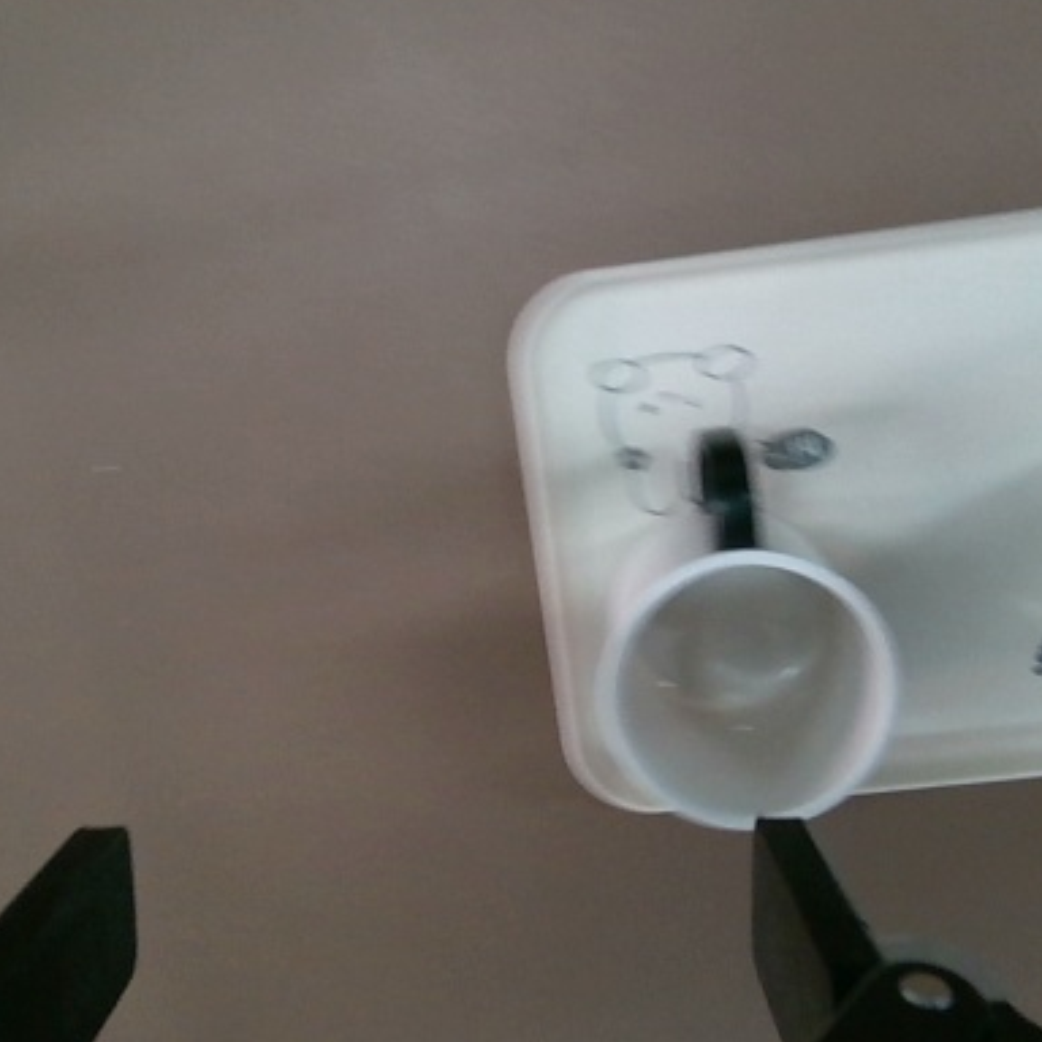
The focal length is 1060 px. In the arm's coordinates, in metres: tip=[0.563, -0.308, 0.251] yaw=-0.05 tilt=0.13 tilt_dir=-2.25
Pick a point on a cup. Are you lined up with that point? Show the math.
Cup: pixel (744, 668)
Going straight down, the gripper lands at: (538, 483)
Error right in the image ~ 0.083 m
Error up in the image ~ -0.077 m
Image right, in the arm's axes = (cos(yaw), sin(yaw)) = (cos(-0.05), sin(-0.05)) = (0.999, -0.050)
Image up, in the arm's axes = (-sin(yaw), cos(yaw)) = (0.050, 0.999)
Move = error right * image right + error up * image up = 0.083 * (0.999, -0.050) + (-0.077) * (0.050, 0.999) = (0.079, -0.081) m
Target = tip + move = (0.563, -0.308) + (0.079, -0.081) = (0.642, -0.389) m
Length of the move = sqrt(0.079**2 + (-0.081)**2) = 0.113 m
Lined up (within 0.02 m)? 0.113 >= 0.02, so no
